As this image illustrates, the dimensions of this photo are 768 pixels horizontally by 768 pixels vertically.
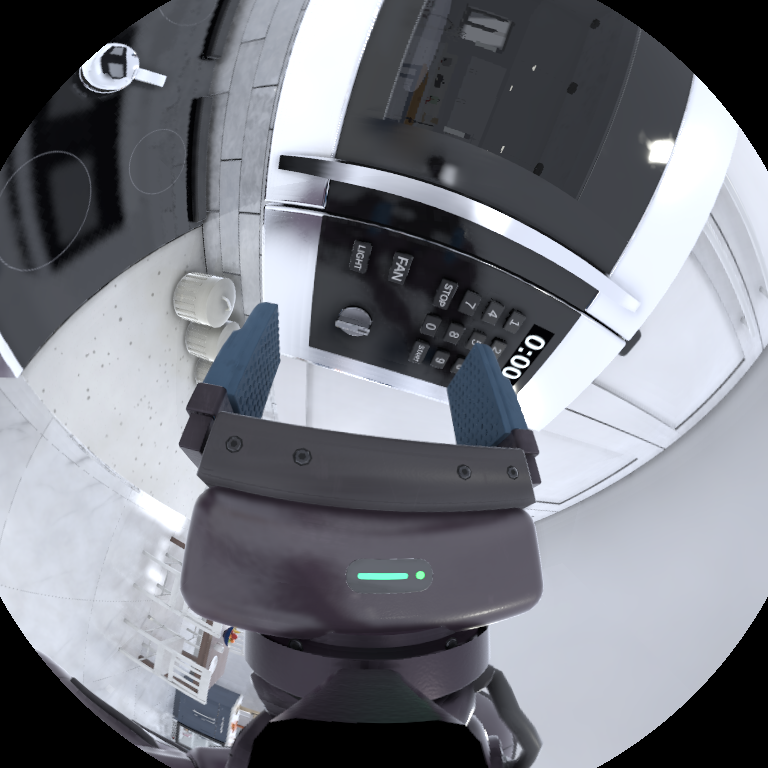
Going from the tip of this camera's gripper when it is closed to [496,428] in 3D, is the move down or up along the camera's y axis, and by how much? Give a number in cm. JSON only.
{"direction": "down", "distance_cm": 3.4}

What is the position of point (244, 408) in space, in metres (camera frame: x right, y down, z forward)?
(-0.049, 0.009, 0.084)

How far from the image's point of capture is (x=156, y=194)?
0.329 m

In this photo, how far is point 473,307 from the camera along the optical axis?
219mm

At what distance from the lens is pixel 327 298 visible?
24.4cm

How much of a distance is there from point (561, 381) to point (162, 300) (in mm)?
880

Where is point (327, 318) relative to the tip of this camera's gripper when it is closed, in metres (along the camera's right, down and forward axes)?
(-0.053, -0.051, 0.132)

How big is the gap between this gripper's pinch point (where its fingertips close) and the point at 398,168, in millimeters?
144

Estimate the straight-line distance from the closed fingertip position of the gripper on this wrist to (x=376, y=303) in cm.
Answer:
12.5

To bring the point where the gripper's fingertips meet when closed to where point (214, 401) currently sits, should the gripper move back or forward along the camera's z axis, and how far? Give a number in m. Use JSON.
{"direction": "back", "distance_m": 0.062}

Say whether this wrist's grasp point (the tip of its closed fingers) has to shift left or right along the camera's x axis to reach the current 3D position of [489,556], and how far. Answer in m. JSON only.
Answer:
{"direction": "right", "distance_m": 0.031}

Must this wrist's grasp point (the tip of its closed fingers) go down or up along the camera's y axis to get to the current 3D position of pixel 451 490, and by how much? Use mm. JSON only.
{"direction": "down", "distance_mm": 44}

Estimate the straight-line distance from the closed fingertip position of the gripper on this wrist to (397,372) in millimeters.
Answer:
173

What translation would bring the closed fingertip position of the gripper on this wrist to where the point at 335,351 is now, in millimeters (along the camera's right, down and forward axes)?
(-50, -20, 164)

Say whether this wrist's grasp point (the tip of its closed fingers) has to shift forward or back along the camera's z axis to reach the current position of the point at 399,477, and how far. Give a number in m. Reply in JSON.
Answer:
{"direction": "back", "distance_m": 0.067}

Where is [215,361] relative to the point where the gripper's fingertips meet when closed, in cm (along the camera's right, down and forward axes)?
(-5.3, 0.9, -5.1)

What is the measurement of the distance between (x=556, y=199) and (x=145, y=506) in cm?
273.1

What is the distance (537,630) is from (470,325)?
1.155 meters

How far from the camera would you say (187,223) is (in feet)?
1.579

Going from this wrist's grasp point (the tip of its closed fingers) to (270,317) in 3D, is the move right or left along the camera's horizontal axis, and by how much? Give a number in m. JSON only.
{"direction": "left", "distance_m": 0.042}
